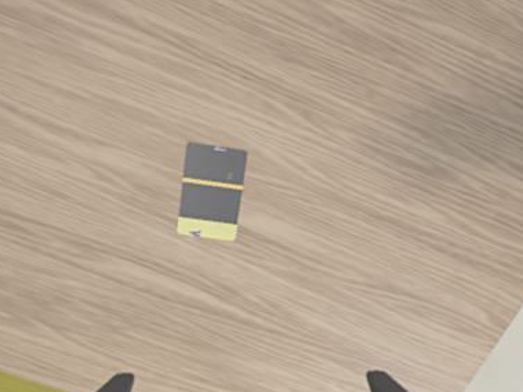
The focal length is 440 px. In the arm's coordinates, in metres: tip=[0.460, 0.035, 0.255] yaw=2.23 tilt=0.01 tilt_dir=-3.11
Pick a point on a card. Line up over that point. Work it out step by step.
Card: at (211, 191)
Going straight down, the gripper lands at: (247, 172)
Gap right in the image ≈ -0.032 m
Gap up in the image ≈ -0.017 m
Image right, in the arm's axes = (cos(yaw), sin(yaw)) = (cos(2.23), sin(2.23)) = (-0.612, 0.790)
Image up, in the arm's axes = (-sin(yaw), cos(yaw)) = (-0.790, -0.612)
Move = gap right × image right + gap up × image up = -0.032 × (-0.612, 0.790) + (-0.017) × (-0.790, -0.612) = (0.033, -0.015) m
Target = tip + move = (0.460, 0.035) + (0.033, -0.015) = (0.493, 0.020) m
Length of the move = √(0.033² + (-0.015)²) = 0.036 m
Lined up before moving (within 0.02 m)? 0.036 ≥ 0.02, so no
